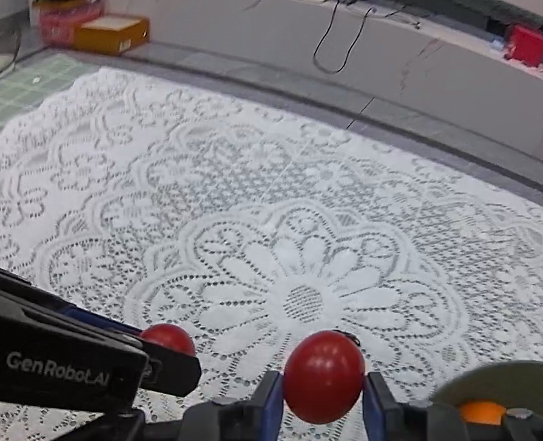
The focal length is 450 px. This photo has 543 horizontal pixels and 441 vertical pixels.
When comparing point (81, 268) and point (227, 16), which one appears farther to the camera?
point (227, 16)

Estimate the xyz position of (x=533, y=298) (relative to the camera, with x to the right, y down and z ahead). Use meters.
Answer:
(0.238, 0.067, 0.361)

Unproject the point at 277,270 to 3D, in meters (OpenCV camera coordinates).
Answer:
(0.005, 0.040, 0.360)

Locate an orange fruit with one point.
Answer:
(480, 411)

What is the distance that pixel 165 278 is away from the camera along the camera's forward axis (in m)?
0.345

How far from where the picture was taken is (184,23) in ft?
6.160

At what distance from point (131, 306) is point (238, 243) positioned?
10.7 cm

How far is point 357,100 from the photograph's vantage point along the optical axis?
1650mm

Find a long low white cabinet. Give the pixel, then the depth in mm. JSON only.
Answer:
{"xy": [392, 49], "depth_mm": 1557}

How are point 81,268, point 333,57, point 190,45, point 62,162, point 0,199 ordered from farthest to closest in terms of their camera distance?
1. point 190,45
2. point 333,57
3. point 62,162
4. point 0,199
5. point 81,268

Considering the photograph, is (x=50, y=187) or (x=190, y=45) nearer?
(x=50, y=187)

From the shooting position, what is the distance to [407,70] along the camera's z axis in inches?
62.04

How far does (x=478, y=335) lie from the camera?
1.061ft

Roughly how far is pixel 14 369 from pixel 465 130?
5.685 ft

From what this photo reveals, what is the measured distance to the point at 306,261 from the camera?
0.369m

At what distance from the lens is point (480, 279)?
0.374 metres

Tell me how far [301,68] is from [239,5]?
37.6cm

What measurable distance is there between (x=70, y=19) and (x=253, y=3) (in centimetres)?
94.2

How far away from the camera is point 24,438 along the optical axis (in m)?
0.231
